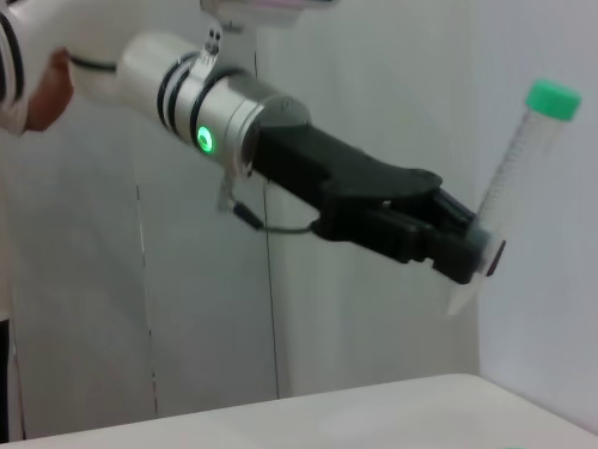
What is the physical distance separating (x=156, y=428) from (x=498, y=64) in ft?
1.834

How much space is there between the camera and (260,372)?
224.8 centimetres

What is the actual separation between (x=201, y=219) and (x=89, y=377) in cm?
58.4

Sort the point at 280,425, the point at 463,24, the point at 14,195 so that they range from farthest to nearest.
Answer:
the point at 14,195
the point at 463,24
the point at 280,425

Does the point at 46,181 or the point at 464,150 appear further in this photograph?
the point at 46,181

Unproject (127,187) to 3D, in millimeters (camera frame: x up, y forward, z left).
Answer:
(111, 2163, 511)

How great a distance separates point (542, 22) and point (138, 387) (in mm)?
1795

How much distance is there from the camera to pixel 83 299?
2.186m

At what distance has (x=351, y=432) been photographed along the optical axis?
2.522ft

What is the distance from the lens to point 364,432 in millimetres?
768

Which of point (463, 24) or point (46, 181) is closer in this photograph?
point (463, 24)

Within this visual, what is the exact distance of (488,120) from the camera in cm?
86.3

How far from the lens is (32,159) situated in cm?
212.2

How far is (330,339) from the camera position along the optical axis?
1.714 m

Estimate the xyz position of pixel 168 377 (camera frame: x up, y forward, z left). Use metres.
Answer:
(-0.470, 2.232, 0.401)

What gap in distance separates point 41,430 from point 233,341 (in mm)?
623

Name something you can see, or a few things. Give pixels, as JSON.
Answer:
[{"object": "test tube", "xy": [523, 165]}]

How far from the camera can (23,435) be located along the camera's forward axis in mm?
2203
